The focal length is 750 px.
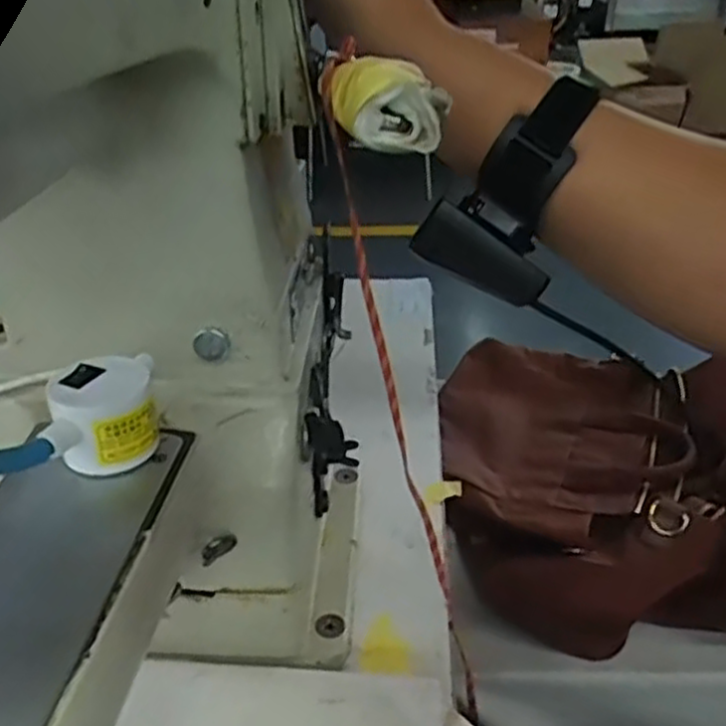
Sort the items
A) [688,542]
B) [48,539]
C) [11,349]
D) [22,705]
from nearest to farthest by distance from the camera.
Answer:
[22,705] → [48,539] → [11,349] → [688,542]

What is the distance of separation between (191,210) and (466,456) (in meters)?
0.487

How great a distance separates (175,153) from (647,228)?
0.216 metres

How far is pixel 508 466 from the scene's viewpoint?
73.0 cm

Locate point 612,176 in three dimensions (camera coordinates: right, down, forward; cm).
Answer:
(11.6, -8.7, 34.9)

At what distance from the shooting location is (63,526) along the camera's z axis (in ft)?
0.844

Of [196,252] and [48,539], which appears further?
[196,252]

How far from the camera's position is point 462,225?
1.221 feet

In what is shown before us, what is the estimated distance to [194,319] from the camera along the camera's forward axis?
0.306m

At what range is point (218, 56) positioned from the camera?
0.814 ft

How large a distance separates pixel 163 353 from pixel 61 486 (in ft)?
0.235

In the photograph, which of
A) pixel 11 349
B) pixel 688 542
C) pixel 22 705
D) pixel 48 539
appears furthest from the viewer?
pixel 688 542

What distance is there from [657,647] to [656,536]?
0.436ft

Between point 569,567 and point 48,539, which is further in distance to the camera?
point 569,567

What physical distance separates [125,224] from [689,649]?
0.601 metres

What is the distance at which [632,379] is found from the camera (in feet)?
2.624

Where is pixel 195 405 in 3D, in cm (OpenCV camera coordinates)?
(-7.1, 1.8, 31.8)

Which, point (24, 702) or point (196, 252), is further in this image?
point (196, 252)

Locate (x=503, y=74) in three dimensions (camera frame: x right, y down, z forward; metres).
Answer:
(0.065, -0.134, 0.347)

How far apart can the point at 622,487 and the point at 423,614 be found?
1.091 feet

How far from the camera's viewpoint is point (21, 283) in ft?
0.988

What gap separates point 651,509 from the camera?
59.7cm

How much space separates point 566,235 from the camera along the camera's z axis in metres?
0.371
